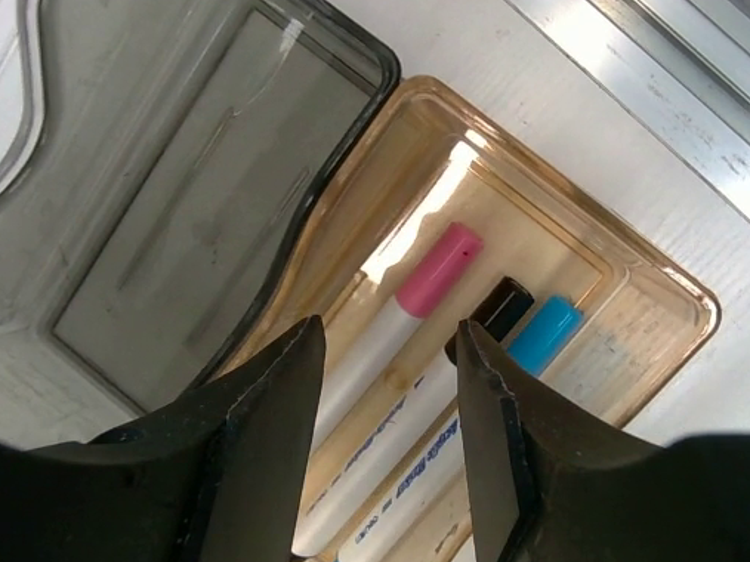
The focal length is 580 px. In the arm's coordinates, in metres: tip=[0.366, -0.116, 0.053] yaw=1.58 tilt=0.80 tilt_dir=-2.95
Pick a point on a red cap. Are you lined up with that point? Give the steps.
Red cap: pixel (444, 265)
Spot straight below the gripper: (409, 314)
Offset right in the picture ~ 0.010 m
Offset up in the picture ~ 0.016 m
Picture right, in the arm's axes = (cos(yaw), sin(yaw)) = (cos(1.58), sin(1.58)) = (-0.009, 1.000)
Picture up, in the arm's axes = (-sin(yaw), cos(yaw)) = (-1.000, -0.009)
Move = offset right * picture right + offset up * picture up = 0.010 * (-0.009, 1.000) + 0.016 * (-1.000, -0.009) = (-0.016, 0.010) m
New position = tip + move = (0.366, -0.116) + (-0.016, 0.010) = (0.350, -0.106) m
Distance to move = sqrt((-0.016)**2 + 0.010**2) = 0.019 m
Lined up (within 0.02 m)? 0.019 < 0.02, so yes
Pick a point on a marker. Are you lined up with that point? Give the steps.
Marker: pixel (401, 428)
Spot straight below the gripper: (409, 314)
Offset right in the picture ~ -0.003 m
Offset up in the picture ~ -0.037 m
Picture right, in the arm's axes = (cos(yaw), sin(yaw)) = (cos(1.58), sin(1.58)) = (-0.009, 1.000)
Picture up, in the arm's axes = (-sin(yaw), cos(yaw)) = (-1.000, -0.009)
Move = offset right * picture right + offset up * picture up = -0.003 * (-0.009, 1.000) + (-0.037) * (-1.000, -0.009) = (0.037, -0.003) m
New position = tip + move = (0.366, -0.116) + (0.037, -0.003) = (0.403, -0.119) m
Distance to move = sqrt(0.037**2 + (-0.003)**2) = 0.037 m
Lined up (within 0.02 m)? 0.037 >= 0.02, so no
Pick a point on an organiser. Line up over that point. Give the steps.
Organiser: pixel (431, 166)
Spot straight below the gripper: (409, 314)
Offset right in the picture ~ 0.004 m
Offset up in the picture ~ 0.046 m
Picture right, in the arm's axes = (cos(yaw), sin(yaw)) = (cos(1.58), sin(1.58)) = (-0.009, 1.000)
Picture up, in the arm's axes = (-sin(yaw), cos(yaw)) = (-1.000, -0.009)
Move = offset right * picture right + offset up * picture up = 0.004 * (-0.009, 1.000) + 0.046 * (-1.000, -0.009) = (-0.046, 0.004) m
New position = tip + move = (0.366, -0.116) + (-0.046, 0.004) = (0.320, -0.112) m
Distance to move = sqrt((-0.046)**2 + 0.004**2) = 0.046 m
Lined up before the move (within 0.02 m)? 0.046 >= 0.02, so no
